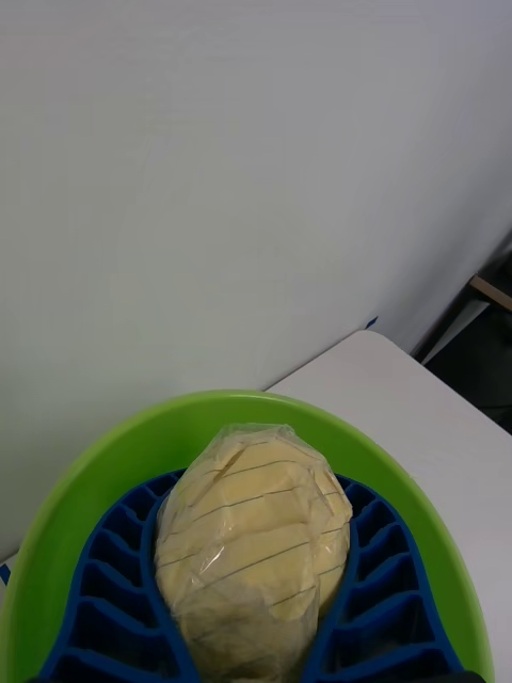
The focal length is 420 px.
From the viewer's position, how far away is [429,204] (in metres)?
0.521

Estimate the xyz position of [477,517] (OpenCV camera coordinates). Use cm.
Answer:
(23.9, 18.6, 44.7)

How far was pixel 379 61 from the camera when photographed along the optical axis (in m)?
0.275

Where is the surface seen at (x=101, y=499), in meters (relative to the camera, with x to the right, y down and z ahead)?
(-0.062, 0.063, 0.170)

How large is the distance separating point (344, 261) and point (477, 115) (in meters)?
0.218

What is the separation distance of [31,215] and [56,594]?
0.148 meters

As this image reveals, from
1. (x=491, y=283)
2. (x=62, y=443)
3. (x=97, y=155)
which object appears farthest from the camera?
(x=491, y=283)

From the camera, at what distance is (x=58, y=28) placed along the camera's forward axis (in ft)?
0.466

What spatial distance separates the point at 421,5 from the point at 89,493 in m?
0.344

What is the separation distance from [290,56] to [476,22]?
0.217 meters

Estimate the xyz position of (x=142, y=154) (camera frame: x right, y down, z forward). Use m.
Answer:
(-0.052, -0.089, 0.195)

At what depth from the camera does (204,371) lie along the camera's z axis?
0.375 m

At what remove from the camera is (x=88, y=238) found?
20.3 cm

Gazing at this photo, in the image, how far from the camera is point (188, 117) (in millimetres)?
201

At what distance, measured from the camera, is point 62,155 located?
17.0 cm

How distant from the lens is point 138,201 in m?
0.210

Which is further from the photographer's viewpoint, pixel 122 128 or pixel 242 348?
pixel 242 348

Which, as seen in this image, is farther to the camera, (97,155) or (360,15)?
(360,15)

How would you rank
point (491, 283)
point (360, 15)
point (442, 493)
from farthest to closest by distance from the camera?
1. point (491, 283)
2. point (442, 493)
3. point (360, 15)

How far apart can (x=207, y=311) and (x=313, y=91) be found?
0.525 feet

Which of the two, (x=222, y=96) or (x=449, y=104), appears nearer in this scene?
(x=222, y=96)

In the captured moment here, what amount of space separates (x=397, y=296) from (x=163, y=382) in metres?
0.483

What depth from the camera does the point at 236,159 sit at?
240 mm
